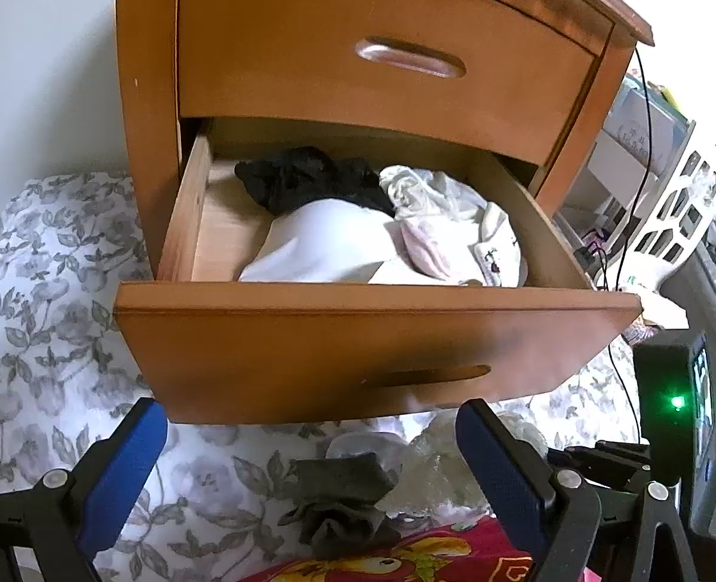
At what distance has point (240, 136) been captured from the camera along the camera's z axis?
14.76 inches

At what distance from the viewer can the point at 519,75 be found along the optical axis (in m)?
0.275

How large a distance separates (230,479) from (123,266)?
344 millimetres

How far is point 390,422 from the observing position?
1.357ft

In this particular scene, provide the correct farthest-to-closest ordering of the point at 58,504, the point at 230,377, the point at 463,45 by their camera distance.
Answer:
the point at 463,45 > the point at 230,377 > the point at 58,504

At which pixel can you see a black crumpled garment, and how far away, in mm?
(304, 178), 313 mm

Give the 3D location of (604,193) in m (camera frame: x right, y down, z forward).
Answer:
(0.752, -0.289, 0.892)

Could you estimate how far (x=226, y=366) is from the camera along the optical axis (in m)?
0.186

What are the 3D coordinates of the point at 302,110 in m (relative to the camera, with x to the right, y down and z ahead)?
(-0.042, -0.150, 0.275)

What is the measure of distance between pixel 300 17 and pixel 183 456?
42.0cm

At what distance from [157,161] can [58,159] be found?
0.540 meters

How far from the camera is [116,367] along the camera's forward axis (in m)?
0.361

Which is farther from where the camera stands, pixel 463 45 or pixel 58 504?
pixel 463 45

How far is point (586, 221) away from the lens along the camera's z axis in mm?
958

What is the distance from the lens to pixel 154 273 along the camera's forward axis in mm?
358

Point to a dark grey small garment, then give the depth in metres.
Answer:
(340,504), 0.273 metres

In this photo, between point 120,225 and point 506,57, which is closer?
point 506,57

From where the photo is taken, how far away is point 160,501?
286 millimetres

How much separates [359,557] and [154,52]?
41.9cm
